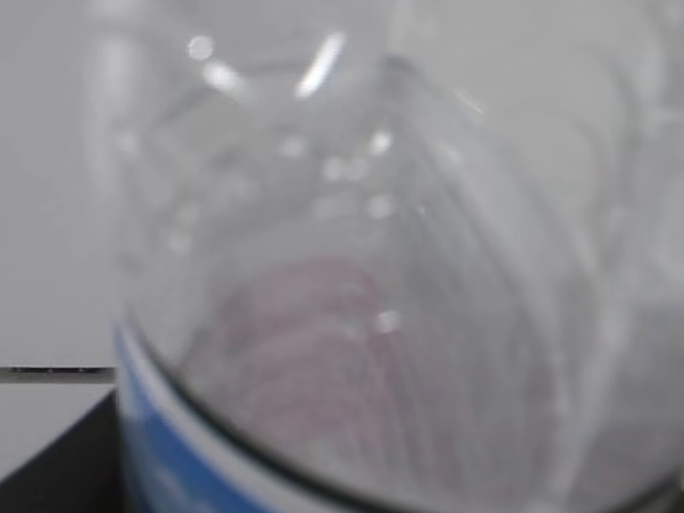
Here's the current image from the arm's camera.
### Where along the depth axis is the spot at (x=94, y=81), counting from the camera? Measure in mm. Reply in plain English.
343 mm, roughly.

### Work out how far the spot at (x=309, y=68) is from the spot at (x=119, y=16). Measure in mm. Reply in plain English.
95 mm

### How long would a straight line from the spot at (x=94, y=81) to the spot at (x=93, y=12) be? Measure in mm. Reply in plain English.
I'd say 33 mm.

